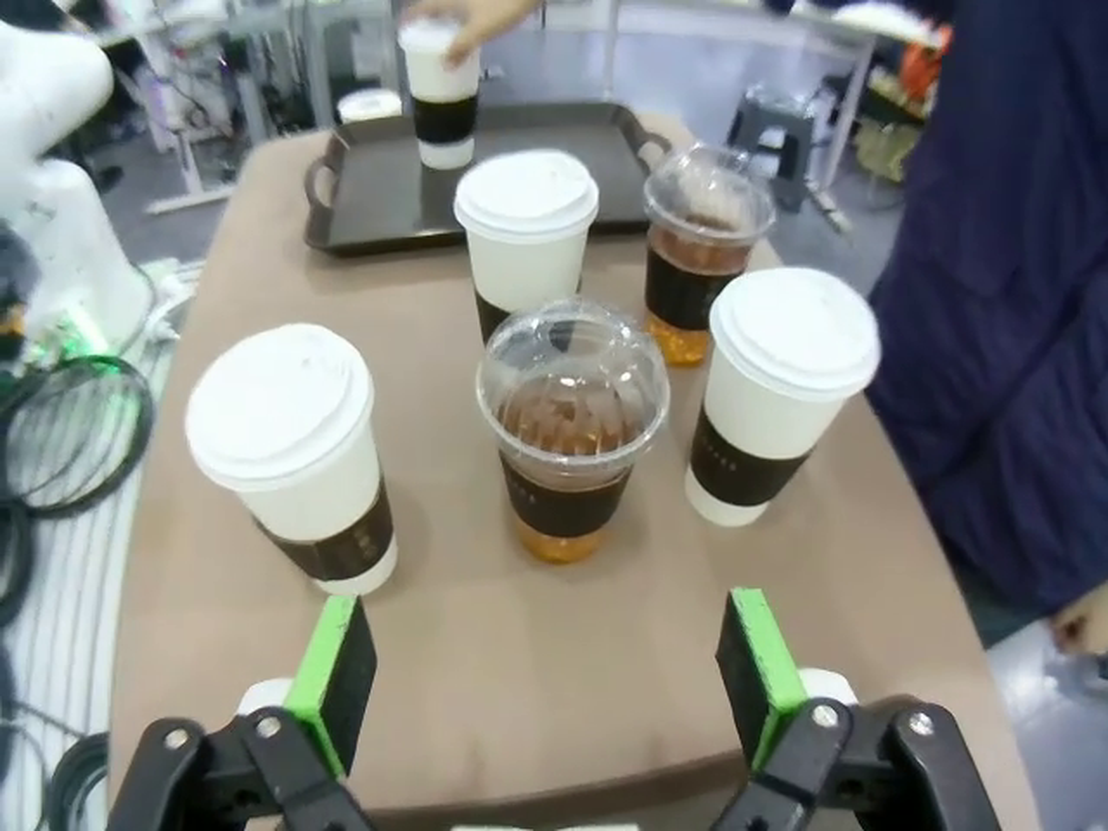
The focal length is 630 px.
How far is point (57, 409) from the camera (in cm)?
62.6
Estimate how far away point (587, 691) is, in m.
0.343
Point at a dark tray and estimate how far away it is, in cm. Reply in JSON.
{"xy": [383, 203], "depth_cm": 62.6}
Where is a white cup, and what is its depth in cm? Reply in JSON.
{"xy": [525, 206], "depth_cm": 34.7}
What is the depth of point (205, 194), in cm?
212.7
